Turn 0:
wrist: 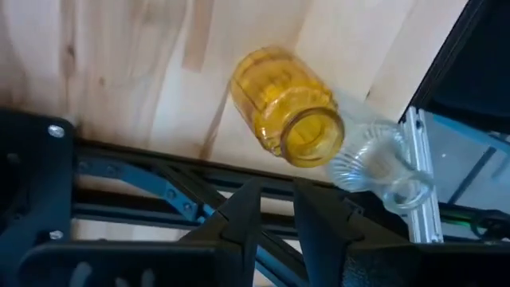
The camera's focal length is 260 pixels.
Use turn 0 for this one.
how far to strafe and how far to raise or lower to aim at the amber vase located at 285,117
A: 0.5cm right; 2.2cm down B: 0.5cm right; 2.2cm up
B
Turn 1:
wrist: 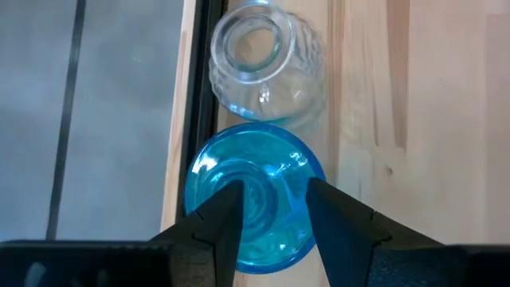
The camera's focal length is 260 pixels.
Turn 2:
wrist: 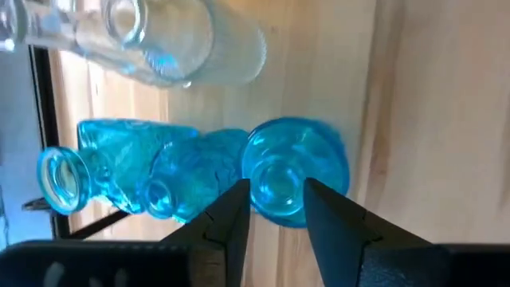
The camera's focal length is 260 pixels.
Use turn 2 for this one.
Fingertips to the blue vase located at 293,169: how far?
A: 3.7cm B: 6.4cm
A
